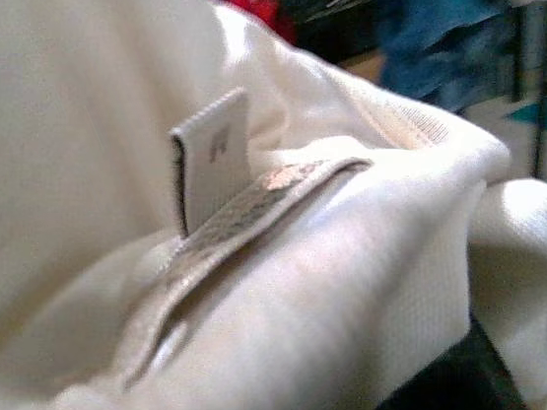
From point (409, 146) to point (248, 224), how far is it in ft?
0.180

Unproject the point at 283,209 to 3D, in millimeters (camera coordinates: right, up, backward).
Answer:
(2, -1, -63)

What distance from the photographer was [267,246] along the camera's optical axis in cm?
6.3

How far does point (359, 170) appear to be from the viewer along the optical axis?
0.218 feet

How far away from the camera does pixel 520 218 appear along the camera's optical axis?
0.067 meters

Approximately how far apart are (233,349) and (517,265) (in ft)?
0.166

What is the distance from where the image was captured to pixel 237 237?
0.063 m

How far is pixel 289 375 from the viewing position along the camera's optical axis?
0.177ft

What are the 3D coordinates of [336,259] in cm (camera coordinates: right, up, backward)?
(0.9, -0.8, -5.9)

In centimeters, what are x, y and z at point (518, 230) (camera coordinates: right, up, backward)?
(4.1, -0.4, -6.6)

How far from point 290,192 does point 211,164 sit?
14 mm

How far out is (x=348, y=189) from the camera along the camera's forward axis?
0.211 feet

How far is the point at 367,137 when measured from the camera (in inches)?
4.20

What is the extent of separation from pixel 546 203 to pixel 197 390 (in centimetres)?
6.5

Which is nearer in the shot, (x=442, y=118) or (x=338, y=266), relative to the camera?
(x=338, y=266)

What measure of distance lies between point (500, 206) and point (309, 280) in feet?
0.121

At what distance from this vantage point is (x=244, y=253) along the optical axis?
0.063 m

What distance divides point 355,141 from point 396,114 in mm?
13

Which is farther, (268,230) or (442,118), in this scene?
(442,118)

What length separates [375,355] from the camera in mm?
59
